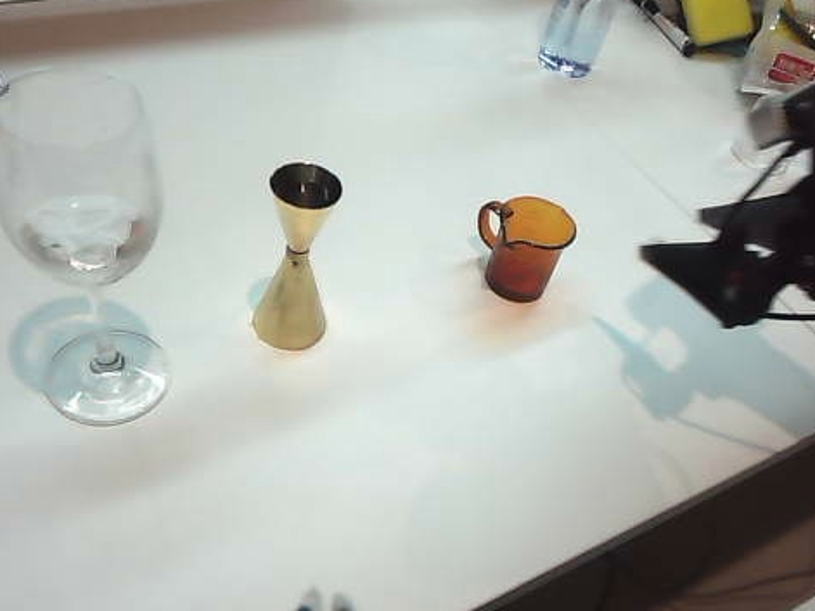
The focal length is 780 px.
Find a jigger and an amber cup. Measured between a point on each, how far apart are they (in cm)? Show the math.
Jigger: pixel (289, 319), depth ~ 53.2 cm
Amber cup: pixel (532, 237), depth ~ 57.8 cm
Gap in the image plane ~ 18.2 cm
Depth gap = 57.8 - 53.2 = 4.6 cm
Total distance = sqrt(gap in the image plane**2 + depth gap**2) = sqrt(18.2**2 + 4.6**2) = 18.8 cm
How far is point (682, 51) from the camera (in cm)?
93.7
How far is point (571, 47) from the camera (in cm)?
84.1
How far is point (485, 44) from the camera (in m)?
0.874
